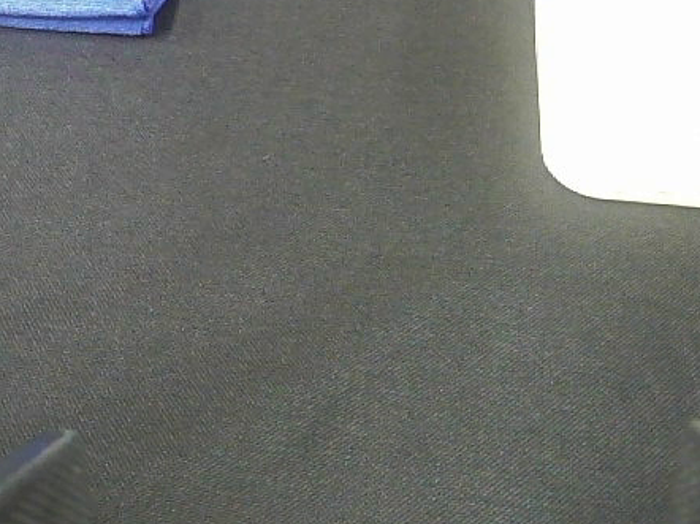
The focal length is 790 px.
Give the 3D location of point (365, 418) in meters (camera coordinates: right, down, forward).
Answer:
(0.006, 0.065, 0.327)

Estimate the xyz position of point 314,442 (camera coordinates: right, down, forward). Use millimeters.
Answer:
(-14, 74, 322)

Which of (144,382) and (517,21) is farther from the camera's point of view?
(517,21)

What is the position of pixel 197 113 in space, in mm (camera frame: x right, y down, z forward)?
(-81, -79, 426)

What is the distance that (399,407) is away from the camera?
329mm

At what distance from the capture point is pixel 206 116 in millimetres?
424

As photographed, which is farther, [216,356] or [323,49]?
[323,49]

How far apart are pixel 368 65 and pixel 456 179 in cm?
9.2

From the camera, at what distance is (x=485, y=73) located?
0.44m

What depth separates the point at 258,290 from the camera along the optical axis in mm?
364

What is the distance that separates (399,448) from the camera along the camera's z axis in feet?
1.05

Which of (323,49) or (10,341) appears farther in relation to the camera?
(323,49)

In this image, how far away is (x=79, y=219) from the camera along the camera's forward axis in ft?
1.27

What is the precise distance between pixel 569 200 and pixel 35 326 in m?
0.26

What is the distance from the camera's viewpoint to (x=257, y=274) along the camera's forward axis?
36.8cm

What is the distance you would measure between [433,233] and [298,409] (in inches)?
4.26

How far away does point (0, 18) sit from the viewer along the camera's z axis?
0.47 m

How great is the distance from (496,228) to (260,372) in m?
0.13

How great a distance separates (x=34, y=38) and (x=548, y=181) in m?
0.30

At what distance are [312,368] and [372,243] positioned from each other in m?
0.07

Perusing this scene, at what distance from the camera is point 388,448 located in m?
0.32
